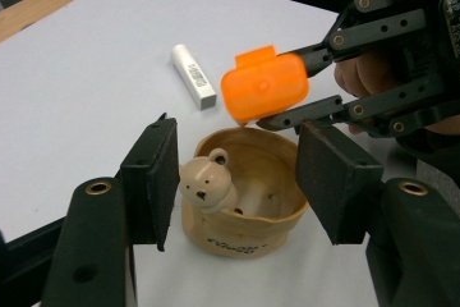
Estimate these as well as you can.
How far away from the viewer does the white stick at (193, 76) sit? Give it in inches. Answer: 12 in
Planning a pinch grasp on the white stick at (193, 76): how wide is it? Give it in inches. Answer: 1 in
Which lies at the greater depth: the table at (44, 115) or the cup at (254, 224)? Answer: the table
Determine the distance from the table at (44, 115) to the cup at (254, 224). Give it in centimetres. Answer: 25 cm
